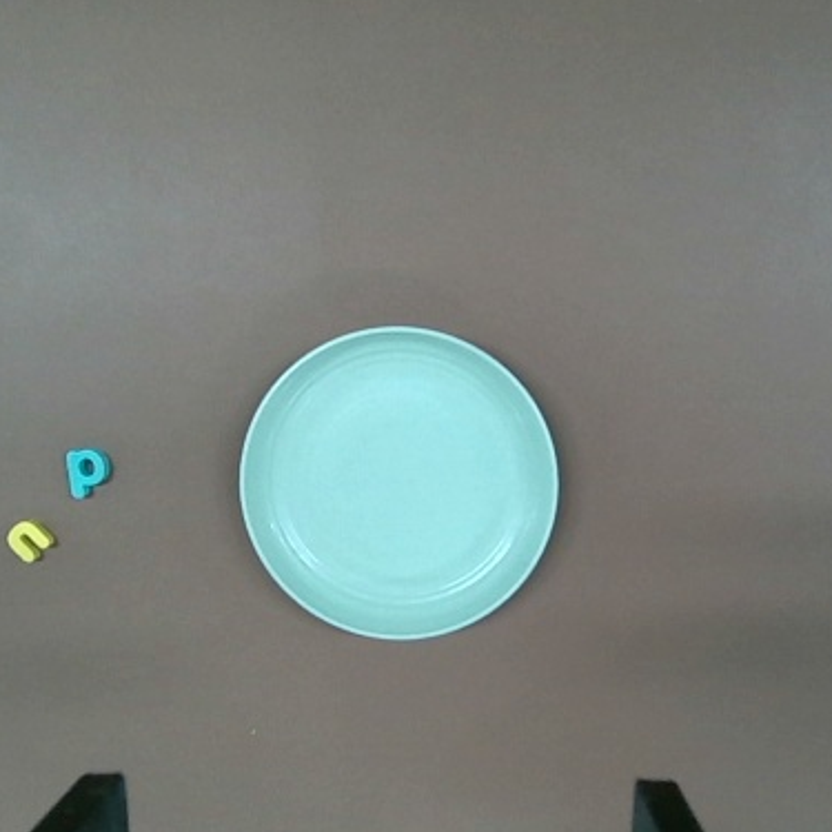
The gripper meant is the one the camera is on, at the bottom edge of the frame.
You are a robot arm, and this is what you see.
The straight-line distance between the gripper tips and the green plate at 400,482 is 40 centimetres.
